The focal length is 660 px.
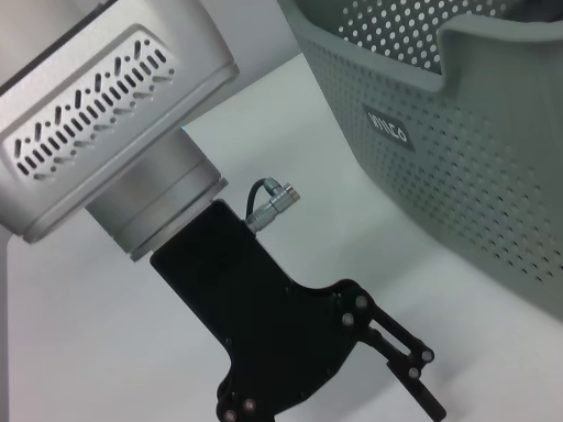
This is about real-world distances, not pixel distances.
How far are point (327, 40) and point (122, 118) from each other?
0.638ft

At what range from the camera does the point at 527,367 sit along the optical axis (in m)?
0.35

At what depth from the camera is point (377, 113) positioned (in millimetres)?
404

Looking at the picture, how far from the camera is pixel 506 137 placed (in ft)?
0.94

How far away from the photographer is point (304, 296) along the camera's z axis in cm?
29.7

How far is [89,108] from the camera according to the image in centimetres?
23.5

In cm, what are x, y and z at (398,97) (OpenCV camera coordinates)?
(6.3, -6.1, 35.6)

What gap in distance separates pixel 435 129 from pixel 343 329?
0.12 metres

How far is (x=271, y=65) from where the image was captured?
865 millimetres

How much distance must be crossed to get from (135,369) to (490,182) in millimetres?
309

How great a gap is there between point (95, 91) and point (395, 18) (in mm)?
394

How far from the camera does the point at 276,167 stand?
25.43 inches

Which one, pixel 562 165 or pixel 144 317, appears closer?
pixel 562 165

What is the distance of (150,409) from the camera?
0.47 metres

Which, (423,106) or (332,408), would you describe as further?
(332,408)

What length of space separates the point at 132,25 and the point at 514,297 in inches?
10.76

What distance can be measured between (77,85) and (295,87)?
55.4 centimetres

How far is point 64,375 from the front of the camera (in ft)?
1.79

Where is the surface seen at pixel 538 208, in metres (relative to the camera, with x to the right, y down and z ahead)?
(0.116, -0.001, 0.300)

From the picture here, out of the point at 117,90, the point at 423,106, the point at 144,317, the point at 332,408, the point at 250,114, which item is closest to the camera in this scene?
the point at 117,90

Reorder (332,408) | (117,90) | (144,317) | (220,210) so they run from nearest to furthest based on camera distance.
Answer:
1. (117,90)
2. (220,210)
3. (332,408)
4. (144,317)

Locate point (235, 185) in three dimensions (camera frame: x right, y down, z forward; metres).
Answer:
(-0.045, -0.026, 0.656)

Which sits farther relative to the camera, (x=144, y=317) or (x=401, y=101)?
(x=144, y=317)
